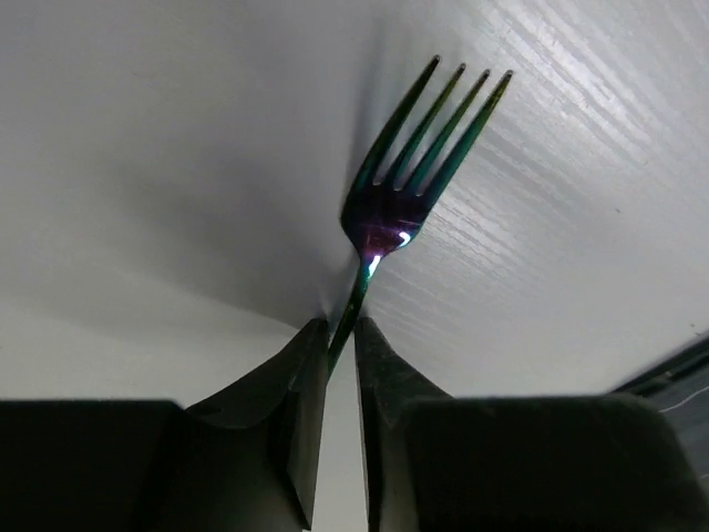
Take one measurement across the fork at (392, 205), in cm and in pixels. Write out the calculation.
Actual size ≈ 2.3 cm
Opposite edges: (353, 181), (422, 224)
Apparent size = √((422 − 353)² + (224 − 181)²) = 81 px
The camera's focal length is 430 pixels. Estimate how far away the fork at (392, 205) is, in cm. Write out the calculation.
Distance from the camera = focal length × actual size / apparent size = 430 × 2.3 / 81 = 12.2 cm
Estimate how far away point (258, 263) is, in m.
0.130
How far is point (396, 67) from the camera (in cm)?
9.6
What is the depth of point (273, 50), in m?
0.093
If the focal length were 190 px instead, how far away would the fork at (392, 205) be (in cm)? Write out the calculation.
Distance from the camera = focal length × actual size / apparent size = 190 × 2.3 / 81 = 5.4 cm
